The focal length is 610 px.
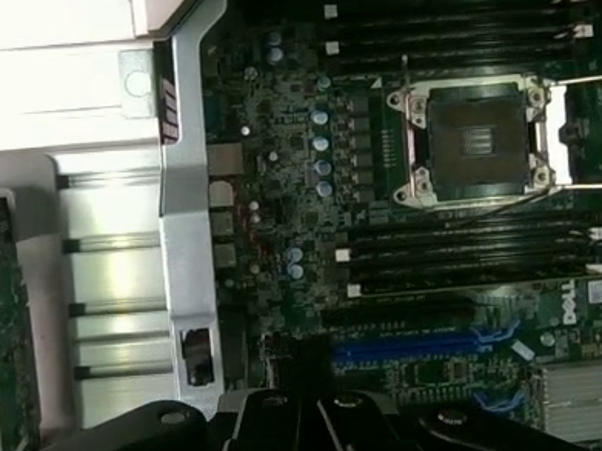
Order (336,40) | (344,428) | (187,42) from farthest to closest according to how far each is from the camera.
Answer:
(336,40)
(187,42)
(344,428)

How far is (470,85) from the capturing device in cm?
35.1

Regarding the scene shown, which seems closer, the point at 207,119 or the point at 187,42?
the point at 187,42

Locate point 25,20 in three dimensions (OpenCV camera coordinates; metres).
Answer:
(-0.166, -0.123, 0.345)

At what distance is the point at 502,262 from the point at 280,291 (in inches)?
5.12

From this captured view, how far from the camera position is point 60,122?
353 millimetres

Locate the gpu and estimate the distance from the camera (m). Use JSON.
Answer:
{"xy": [5, 328], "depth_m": 0.303}

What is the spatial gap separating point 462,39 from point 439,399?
211 millimetres

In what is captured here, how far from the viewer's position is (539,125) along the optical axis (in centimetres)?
35.1

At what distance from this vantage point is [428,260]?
14.09 inches

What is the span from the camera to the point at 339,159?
1.148ft

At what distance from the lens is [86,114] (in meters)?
0.354

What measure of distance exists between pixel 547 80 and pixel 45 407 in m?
0.355

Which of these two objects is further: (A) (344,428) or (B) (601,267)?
(B) (601,267)

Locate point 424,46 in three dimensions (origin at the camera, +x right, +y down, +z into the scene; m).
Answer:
(0.070, -0.102, 0.345)

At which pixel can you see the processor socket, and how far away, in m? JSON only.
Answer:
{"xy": [473, 143], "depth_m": 0.354}

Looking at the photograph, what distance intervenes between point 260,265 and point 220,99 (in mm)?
98

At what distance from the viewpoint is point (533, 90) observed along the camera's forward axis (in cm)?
35.0

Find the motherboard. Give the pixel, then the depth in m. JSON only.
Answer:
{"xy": [465, 267], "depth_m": 0.361}

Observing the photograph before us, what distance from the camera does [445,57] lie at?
348mm
